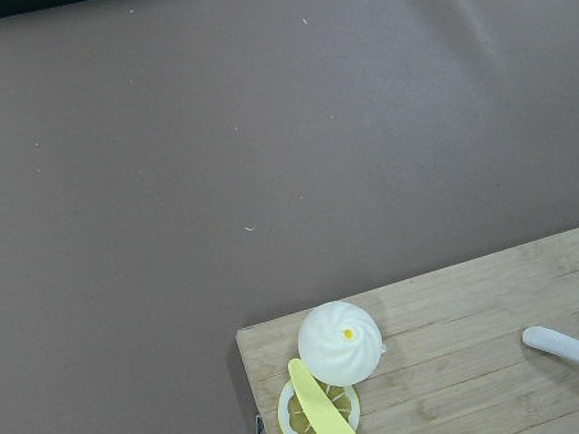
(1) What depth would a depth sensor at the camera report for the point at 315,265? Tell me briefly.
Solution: The point at 315,265 sits 0.477 m from the camera.
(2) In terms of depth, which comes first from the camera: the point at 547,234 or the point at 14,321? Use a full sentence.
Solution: Of the point at 547,234 and the point at 14,321, the shallower in depth is the point at 14,321.
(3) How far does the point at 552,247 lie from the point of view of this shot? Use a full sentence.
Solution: From the look of it, the point at 552,247 is 0.492 m from the camera.
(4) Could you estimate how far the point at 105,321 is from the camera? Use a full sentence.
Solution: Measured from the camera, the point at 105,321 is 0.441 m away.
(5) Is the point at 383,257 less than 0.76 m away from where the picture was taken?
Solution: yes
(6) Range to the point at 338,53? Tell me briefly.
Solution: The point at 338,53 is at a depth of 0.564 m.
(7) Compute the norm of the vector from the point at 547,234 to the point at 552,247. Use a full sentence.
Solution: The segment joining the point at 547,234 and the point at 552,247 has a length of 0.022 m.
